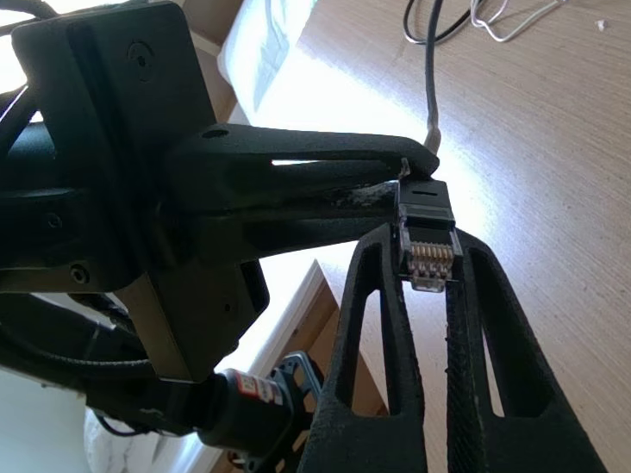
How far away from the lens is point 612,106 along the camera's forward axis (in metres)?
0.377

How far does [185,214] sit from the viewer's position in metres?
0.160

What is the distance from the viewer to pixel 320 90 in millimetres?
892

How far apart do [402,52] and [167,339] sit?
0.603 metres

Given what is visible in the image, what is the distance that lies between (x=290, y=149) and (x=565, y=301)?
0.282 m

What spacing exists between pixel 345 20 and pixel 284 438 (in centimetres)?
64.2

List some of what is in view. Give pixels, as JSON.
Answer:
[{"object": "ethernet cable", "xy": [431, 57]}]

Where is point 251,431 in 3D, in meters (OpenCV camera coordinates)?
(-0.067, 0.207, 0.594)

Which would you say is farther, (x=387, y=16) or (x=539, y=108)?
(x=387, y=16)

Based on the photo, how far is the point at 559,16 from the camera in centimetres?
46.0

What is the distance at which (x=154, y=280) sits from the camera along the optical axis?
0.159 meters

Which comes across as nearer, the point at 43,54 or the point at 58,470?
the point at 43,54

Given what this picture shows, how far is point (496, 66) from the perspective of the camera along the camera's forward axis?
0.512 meters

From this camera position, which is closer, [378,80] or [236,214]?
[236,214]

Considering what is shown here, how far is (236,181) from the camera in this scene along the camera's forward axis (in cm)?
15.2

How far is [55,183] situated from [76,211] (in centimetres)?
1.2

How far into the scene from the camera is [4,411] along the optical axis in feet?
6.674

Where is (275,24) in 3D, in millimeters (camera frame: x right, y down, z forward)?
(-122, -680, 1851)
